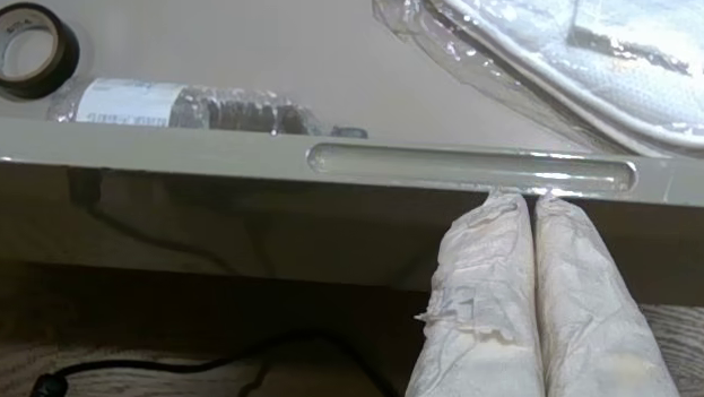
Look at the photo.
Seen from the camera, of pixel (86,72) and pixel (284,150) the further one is pixel (86,72).
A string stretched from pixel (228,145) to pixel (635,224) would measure 15 cm.
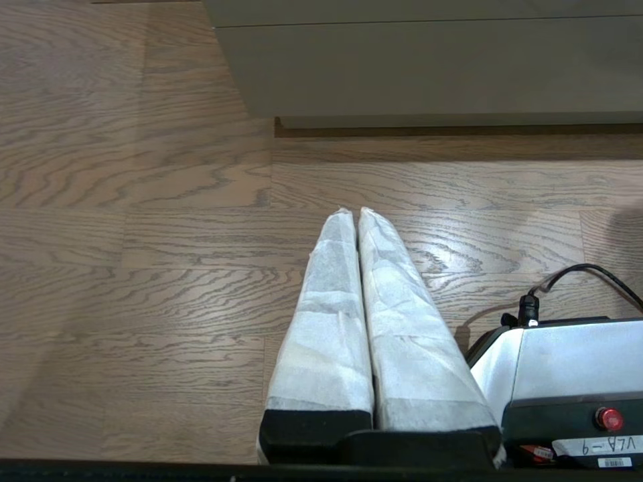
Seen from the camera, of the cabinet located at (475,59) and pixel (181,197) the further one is pixel (181,197).
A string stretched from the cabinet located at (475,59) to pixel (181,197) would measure 61 cm.
